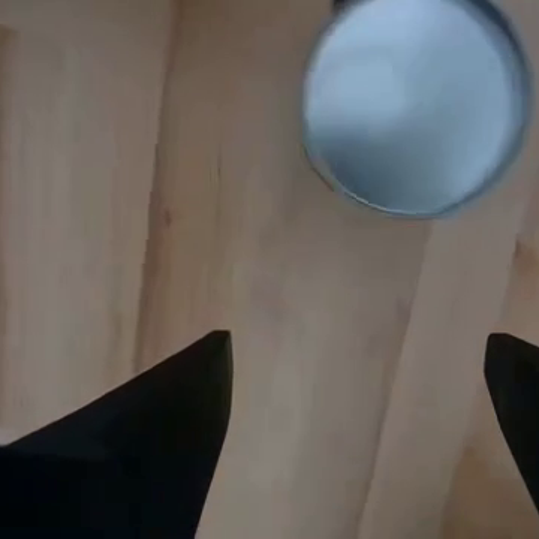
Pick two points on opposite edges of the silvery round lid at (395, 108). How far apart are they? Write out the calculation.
Real span ≈ 6.7 cm
Edges: (303, 108), (529, 108)
Span in pixels = 529 - 303 = 226 px
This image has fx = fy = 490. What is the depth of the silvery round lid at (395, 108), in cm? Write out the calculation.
Distance = focal length × real span / span in pixels = 490 × 6.7 / 226 = 14.5 cm
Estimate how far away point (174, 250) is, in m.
0.242
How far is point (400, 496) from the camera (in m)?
0.276
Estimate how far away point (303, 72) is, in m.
0.227
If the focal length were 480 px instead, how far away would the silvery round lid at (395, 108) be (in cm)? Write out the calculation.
Distance = focal length × real span / span in pixels = 480 × 6.7 / 226 = 14.2 cm
